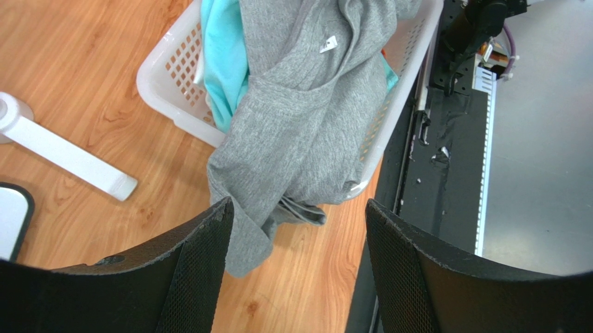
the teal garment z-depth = 32.7 centimetres.
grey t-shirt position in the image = 299,118
